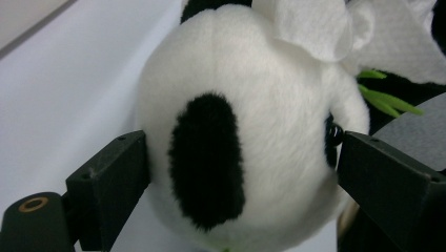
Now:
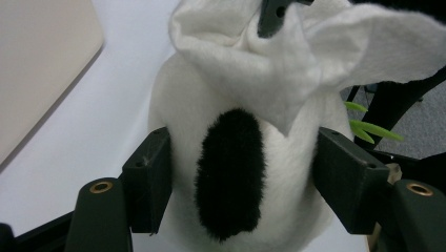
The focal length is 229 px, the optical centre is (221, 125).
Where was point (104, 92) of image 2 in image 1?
[84, 38]
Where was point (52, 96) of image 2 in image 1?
[16, 26]
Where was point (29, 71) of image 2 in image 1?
out of view
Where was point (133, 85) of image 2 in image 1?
[119, 37]
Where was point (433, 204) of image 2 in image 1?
on the gripper
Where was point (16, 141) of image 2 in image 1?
out of view
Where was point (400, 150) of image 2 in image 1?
hidden
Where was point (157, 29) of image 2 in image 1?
out of view
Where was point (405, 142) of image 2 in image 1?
hidden
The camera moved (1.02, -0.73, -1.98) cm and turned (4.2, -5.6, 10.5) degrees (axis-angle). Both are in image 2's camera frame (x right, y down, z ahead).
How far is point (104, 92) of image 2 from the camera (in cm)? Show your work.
Same point in image 1: (84, 38)
Lens distortion: small
Without the rotation = (84, 38) rotated by (-4.2, 5.6, -10.5) degrees = (104, 83)
Shift in y = 83 - 92 = -9 px, too small to triangulate
Estimated depth: about 25.7 cm
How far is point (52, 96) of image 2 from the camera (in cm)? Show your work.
Same point in image 1: (16, 26)
Lens distortion: small
Without the rotation = (16, 26) rotated by (-4.2, 5.6, -10.5) degrees = (46, 85)
Shift in y = 85 - 96 = -11 px
Pixels from centre = 85 - 125 = -40 px
Depth = (focal length * move down - pixels from centre * move ahead) / shift = (229 * (-0.73) - (-40) * (-1.98)) / (-11) = (-167.17 - 79.2) / (-11) = -246.37 / (-11) = 22.4 cm
